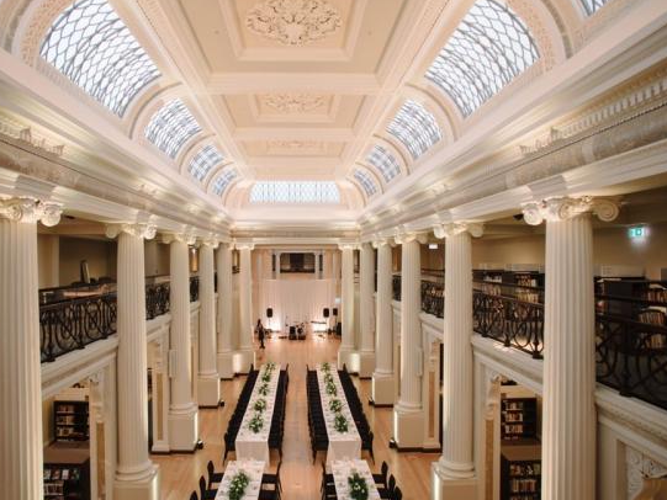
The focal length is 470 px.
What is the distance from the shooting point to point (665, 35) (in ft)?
10.3

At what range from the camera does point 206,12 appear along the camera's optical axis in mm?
5650

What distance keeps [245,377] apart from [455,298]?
13.7 metres

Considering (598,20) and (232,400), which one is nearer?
(598,20)

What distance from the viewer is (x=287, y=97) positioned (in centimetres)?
978

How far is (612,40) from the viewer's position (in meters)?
4.09

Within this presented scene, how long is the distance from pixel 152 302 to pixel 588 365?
929 centimetres

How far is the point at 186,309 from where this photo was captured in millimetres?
12116

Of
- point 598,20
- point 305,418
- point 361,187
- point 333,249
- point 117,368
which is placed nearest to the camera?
point 598,20

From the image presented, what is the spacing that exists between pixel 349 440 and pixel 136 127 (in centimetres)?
817

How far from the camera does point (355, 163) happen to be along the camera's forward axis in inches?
564

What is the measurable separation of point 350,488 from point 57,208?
6.79 metres

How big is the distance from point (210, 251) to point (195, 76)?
357 inches

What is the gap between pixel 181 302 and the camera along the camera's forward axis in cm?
1201

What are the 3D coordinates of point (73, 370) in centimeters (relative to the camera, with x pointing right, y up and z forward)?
(-387, -179, 673)

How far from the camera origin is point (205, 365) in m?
15.9

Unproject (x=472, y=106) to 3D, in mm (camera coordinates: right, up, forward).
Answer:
(2111, 2195, 7326)

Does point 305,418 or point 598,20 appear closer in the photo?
point 598,20

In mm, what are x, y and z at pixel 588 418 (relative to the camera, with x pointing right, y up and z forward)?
(2668, -1769, 5103)

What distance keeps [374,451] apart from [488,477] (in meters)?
4.40

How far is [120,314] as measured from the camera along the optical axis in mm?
8327

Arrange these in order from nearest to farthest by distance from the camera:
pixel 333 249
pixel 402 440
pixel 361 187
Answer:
pixel 402 440 < pixel 361 187 < pixel 333 249

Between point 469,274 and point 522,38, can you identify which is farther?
point 469,274
